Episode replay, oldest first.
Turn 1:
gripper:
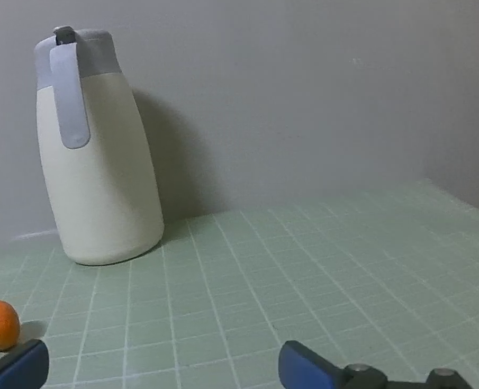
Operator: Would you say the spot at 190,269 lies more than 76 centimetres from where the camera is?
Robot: no
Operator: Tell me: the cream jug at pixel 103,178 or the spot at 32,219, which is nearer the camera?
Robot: When the cream jug at pixel 103,178 and the spot at 32,219 are compared by distance to the camera, the closer is the cream jug at pixel 103,178.
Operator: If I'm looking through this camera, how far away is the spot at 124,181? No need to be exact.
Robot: The photo places the spot at 124,181 at a depth of 41 centimetres.
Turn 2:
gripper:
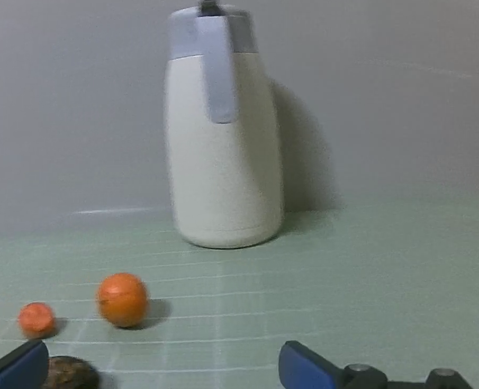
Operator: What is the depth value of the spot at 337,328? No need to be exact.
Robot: Seen from the camera, the spot at 337,328 lies at a depth of 28 centimetres.
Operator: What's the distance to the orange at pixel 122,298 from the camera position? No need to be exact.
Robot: The camera is separated from the orange at pixel 122,298 by 27 centimetres.
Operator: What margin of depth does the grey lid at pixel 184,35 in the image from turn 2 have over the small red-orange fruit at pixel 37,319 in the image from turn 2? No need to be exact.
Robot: Taking the small red-orange fruit at pixel 37,319 in the image from turn 2 as the reference, the grey lid at pixel 184,35 in the image from turn 2 is farther away by 12 centimetres.
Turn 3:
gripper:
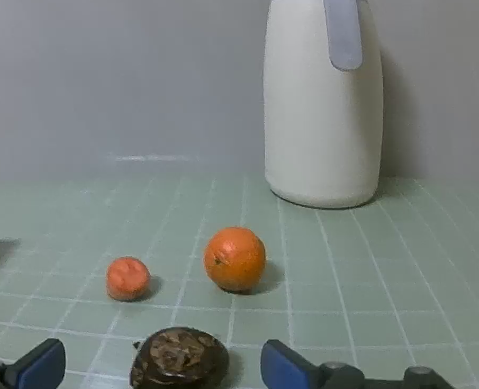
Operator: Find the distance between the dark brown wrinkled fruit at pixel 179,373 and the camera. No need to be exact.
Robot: In camera coordinates, the dark brown wrinkled fruit at pixel 179,373 has a depth of 16 centimetres.
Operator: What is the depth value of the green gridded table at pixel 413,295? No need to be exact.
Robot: Seen from the camera, the green gridded table at pixel 413,295 lies at a depth of 26 centimetres.
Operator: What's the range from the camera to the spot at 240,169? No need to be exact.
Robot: In camera coordinates, the spot at 240,169 has a depth of 53 centimetres.
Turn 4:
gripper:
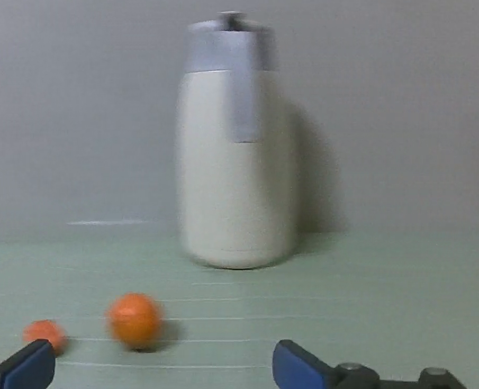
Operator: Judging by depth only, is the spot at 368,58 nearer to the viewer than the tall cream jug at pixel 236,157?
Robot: no
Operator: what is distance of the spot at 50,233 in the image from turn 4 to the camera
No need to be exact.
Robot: The camera is separated from the spot at 50,233 in the image from turn 4 by 54 centimetres.
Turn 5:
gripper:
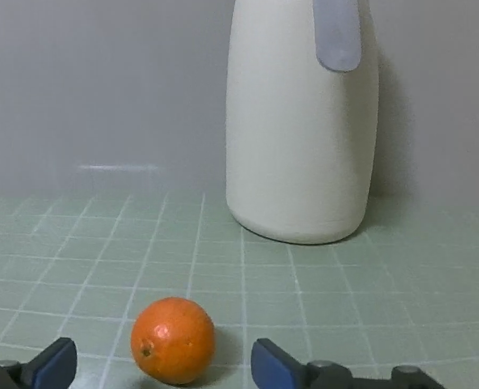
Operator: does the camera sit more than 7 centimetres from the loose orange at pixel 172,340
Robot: yes
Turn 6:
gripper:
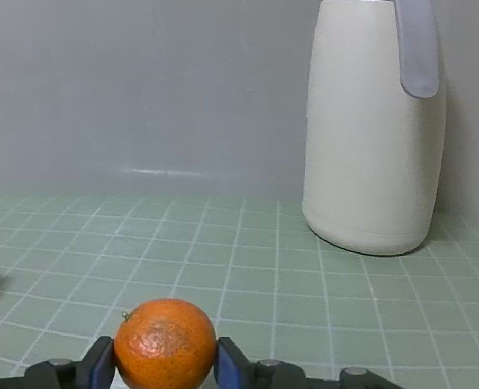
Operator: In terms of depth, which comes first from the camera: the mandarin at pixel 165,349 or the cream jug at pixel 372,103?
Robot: Of the mandarin at pixel 165,349 and the cream jug at pixel 372,103, the lower depth value goes to the mandarin.
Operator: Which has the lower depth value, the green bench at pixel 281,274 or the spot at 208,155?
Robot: Between the spot at 208,155 and the green bench at pixel 281,274, the nearer to the camera turns out to be the green bench at pixel 281,274.
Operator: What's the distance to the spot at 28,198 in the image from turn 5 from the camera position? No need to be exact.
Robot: The camera sees the spot at 28,198 in the image from turn 5 at a depth of 40 centimetres.
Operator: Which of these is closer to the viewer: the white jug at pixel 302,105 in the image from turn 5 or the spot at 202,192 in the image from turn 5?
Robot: The white jug at pixel 302,105 in the image from turn 5 and the spot at 202,192 in the image from turn 5 differ in depth, and the closer of them is the white jug at pixel 302,105 in the image from turn 5.
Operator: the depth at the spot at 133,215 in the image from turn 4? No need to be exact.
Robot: The range from the camera to the spot at 133,215 in the image from turn 4 is 54 centimetres.
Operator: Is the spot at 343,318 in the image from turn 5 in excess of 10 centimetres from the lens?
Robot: yes
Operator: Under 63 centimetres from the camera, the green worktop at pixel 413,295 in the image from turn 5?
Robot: yes
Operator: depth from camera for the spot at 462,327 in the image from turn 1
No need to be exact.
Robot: The z-distance from the camera to the spot at 462,327 in the image from turn 1 is 25 centimetres.
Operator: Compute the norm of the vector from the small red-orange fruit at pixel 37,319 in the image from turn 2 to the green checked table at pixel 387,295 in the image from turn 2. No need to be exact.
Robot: Going straight from the small red-orange fruit at pixel 37,319 in the image from turn 2 to the green checked table at pixel 387,295 in the image from turn 2 covers 30 centimetres.
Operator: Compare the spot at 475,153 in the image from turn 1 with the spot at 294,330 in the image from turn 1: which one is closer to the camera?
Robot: Weighing the spot at 475,153 in the image from turn 1 against the spot at 294,330 in the image from turn 1 for camera distance, the nearer is the spot at 294,330 in the image from turn 1.
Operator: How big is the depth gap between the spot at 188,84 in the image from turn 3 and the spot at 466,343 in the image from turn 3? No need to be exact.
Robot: The spot at 188,84 in the image from turn 3 is farther from the camera than the spot at 466,343 in the image from turn 3 by 29 centimetres.
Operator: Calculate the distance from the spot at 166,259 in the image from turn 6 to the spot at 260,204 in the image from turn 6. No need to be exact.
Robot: The estimated distance from the spot at 260,204 in the image from turn 6 to the spot at 166,259 in the image from turn 6 is 15 centimetres.
